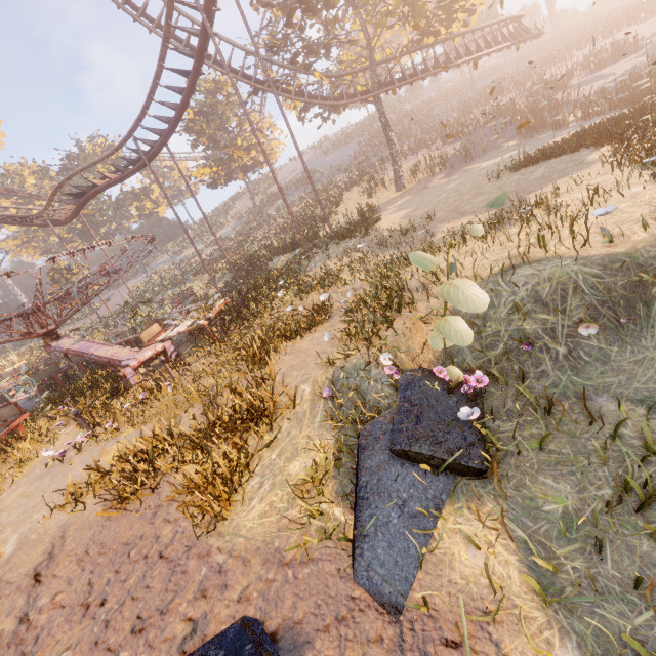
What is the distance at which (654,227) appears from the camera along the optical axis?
3.67 m

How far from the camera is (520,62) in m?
49.2

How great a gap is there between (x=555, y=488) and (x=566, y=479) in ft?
0.43

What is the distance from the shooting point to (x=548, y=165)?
1059cm

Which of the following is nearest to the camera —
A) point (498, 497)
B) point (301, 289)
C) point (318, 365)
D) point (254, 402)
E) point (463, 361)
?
point (498, 497)

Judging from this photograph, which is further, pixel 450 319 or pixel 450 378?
pixel 450 378

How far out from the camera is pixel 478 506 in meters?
2.78

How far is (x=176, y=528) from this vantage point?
407 centimetres

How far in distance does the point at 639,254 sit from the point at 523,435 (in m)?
2.28

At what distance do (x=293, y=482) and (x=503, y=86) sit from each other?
153 feet

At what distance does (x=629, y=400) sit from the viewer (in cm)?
313

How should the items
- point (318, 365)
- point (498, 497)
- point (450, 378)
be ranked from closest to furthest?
point (498, 497)
point (450, 378)
point (318, 365)

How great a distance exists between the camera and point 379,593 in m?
2.41

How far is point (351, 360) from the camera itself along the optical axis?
16.4 feet

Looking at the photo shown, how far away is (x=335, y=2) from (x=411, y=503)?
22960 millimetres

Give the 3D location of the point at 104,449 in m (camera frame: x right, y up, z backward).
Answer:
(-4.38, -2.38, -6.41)

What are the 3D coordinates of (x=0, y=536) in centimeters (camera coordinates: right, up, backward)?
(-501, -319, -502)

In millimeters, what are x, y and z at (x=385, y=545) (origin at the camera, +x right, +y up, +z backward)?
(467, -1757, -2646)

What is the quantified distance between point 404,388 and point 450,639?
6.68 feet

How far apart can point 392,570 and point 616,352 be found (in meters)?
3.19

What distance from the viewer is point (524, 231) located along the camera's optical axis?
5.94 metres

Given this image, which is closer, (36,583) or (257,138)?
(36,583)

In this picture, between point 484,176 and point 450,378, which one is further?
point 484,176
